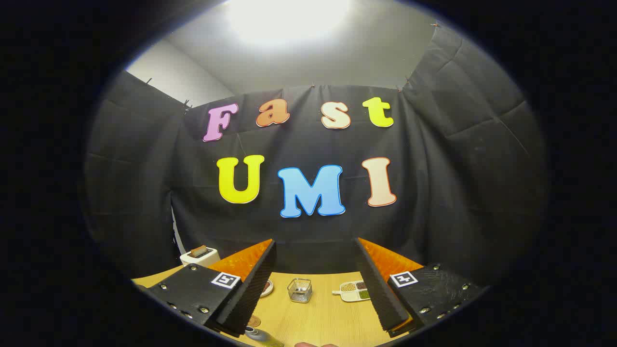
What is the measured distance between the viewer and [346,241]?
2.465 feet

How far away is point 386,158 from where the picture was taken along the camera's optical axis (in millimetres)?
817

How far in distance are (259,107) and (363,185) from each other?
0.890 metres

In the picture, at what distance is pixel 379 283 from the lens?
0.220 ft

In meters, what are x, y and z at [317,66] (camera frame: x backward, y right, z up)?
(-1.772, 0.082, 1.951)

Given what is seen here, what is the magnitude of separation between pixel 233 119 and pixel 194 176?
0.523 metres

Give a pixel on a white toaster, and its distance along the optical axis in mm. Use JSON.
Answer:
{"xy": [199, 255], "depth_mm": 524}

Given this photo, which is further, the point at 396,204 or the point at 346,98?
the point at 346,98

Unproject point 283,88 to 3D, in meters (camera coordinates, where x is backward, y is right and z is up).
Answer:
(-0.970, -0.215, 0.769)

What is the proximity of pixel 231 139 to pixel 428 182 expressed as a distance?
121.9 cm

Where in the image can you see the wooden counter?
[320,320]

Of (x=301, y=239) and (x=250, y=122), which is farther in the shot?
(x=250, y=122)

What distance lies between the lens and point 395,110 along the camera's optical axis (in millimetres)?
883

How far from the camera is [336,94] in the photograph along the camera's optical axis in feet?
3.081

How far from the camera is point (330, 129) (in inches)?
34.42

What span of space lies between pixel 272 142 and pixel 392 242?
939mm

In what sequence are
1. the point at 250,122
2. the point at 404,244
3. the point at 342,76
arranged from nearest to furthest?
the point at 404,244 < the point at 250,122 < the point at 342,76

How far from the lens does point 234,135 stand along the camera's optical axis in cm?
89.9

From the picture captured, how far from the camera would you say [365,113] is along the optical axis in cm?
89.4
